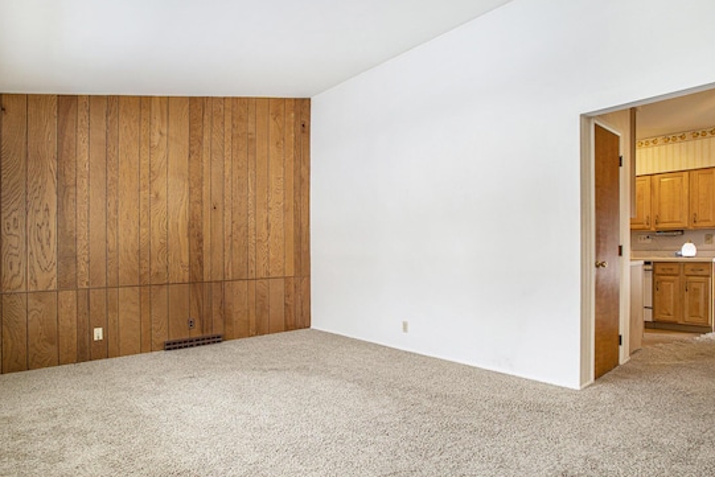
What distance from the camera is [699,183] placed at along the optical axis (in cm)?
608

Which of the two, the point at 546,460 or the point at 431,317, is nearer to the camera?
the point at 546,460

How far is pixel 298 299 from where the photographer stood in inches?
223

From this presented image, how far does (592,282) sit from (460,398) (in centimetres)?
130

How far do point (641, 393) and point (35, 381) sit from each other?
458 cm

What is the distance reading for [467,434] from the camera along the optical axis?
2493mm

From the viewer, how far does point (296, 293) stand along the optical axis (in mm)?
5655

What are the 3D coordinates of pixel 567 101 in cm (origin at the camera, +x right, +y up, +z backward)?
(149, 97, -330)

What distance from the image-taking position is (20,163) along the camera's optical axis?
4.25m

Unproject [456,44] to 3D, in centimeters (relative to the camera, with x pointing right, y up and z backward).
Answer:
(86, 168, -405)

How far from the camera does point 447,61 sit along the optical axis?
4.13 metres

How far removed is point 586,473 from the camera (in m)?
2.03

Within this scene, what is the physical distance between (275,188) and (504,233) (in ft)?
9.46

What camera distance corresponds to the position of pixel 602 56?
3110 millimetres

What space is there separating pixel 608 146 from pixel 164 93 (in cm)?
420

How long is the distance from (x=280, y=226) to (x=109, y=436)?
328 centimetres

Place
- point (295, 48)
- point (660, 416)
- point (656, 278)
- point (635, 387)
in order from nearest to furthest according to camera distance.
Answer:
point (660, 416), point (635, 387), point (295, 48), point (656, 278)

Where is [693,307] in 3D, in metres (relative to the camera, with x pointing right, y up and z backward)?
(4.20, -0.86, -5.72)

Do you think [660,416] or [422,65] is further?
[422,65]

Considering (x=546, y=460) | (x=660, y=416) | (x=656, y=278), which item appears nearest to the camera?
(x=546, y=460)

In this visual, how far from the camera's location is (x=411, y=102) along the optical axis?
4.51 m

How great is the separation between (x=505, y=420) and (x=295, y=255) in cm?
349

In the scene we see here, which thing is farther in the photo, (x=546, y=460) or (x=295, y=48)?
(x=295, y=48)
